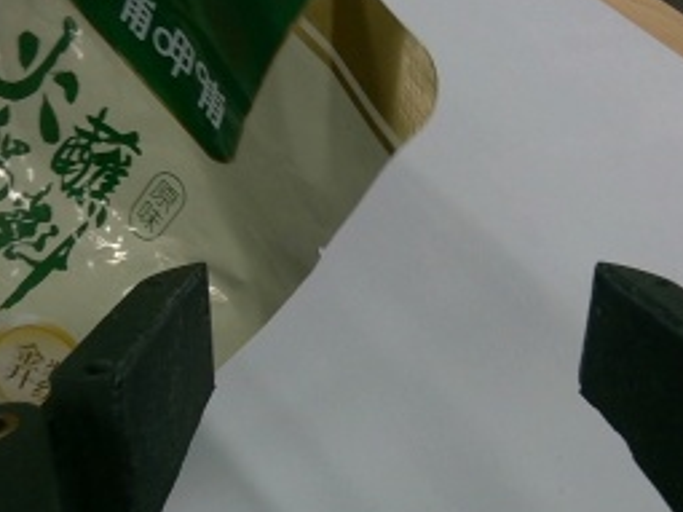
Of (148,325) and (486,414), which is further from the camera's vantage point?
(486,414)

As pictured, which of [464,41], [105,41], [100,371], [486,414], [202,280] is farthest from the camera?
[464,41]

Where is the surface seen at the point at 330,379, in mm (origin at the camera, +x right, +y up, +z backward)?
(-4, -43, -202)

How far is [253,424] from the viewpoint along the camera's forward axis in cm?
18.9

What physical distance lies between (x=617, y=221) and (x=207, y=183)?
209 millimetres

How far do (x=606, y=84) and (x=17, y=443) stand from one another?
33.7 centimetres

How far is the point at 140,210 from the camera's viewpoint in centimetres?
12.7

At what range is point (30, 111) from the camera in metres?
0.134

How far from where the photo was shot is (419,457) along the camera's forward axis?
192 mm

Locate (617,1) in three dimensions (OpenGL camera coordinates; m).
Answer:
(0.195, 0.180, -0.408)

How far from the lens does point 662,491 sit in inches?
3.16

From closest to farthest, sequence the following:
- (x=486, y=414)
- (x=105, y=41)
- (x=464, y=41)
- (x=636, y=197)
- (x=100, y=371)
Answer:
(x=100, y=371) → (x=105, y=41) → (x=486, y=414) → (x=636, y=197) → (x=464, y=41)

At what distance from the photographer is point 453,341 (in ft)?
0.714

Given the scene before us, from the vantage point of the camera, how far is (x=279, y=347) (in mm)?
205

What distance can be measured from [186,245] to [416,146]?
16.9 centimetres

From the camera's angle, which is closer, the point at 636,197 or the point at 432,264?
the point at 432,264

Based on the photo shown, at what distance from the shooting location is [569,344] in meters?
0.225

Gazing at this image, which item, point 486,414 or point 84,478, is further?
point 486,414

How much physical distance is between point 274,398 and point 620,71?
0.274 metres

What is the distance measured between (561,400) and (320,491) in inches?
3.73

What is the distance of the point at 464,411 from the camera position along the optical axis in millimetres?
203

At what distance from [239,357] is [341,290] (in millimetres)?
46

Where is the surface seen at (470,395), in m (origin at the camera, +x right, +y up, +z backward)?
(0.046, -0.050, -0.207)
